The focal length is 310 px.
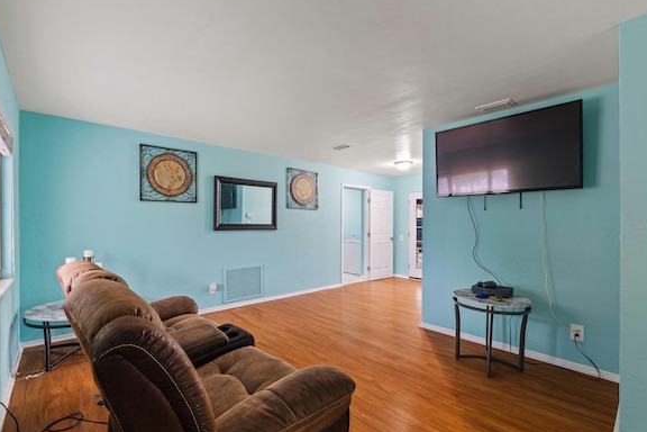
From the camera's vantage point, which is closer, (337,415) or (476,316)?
(337,415)

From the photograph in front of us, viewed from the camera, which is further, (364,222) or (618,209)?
(364,222)

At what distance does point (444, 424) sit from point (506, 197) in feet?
7.11

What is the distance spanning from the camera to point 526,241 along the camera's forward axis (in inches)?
118

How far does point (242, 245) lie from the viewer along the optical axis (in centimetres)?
466

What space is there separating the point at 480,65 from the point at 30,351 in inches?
181

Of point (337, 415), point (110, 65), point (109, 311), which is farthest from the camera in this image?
point (110, 65)

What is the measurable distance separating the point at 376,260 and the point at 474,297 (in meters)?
4.12

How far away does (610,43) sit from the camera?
2.02 m

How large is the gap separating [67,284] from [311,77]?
6.67 ft

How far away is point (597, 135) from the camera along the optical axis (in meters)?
2.66

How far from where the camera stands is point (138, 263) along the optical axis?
3.68 meters

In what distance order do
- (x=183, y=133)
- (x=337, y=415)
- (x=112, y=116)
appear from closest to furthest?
1. (x=337, y=415)
2. (x=112, y=116)
3. (x=183, y=133)

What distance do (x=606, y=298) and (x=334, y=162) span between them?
4.03 meters

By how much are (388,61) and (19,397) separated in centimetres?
349

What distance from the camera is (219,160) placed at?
4422 mm

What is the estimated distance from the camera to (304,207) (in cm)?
547

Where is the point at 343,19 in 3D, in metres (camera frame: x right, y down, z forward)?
(0.10, -1.06, 1.73)

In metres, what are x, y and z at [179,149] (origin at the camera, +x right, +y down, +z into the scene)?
(-1.89, -0.87, 4.04)

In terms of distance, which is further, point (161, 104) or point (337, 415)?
point (161, 104)

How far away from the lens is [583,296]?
2678 mm

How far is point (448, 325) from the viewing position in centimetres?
350

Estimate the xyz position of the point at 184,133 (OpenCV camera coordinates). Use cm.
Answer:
(-171, -101, 381)
